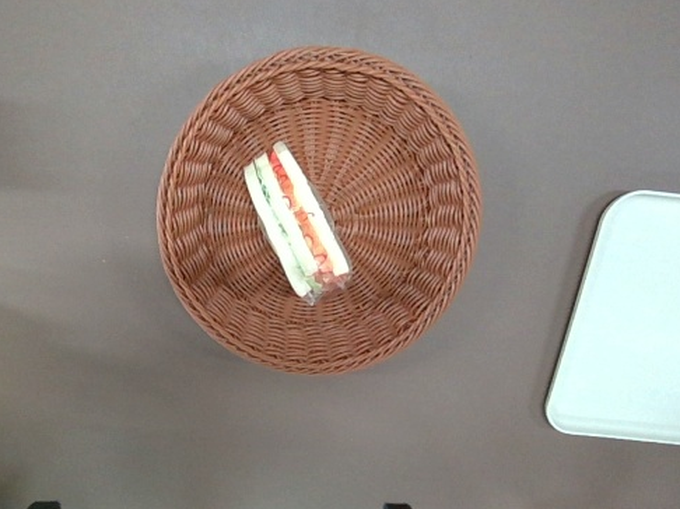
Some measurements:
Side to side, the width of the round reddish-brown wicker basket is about 29 cm.
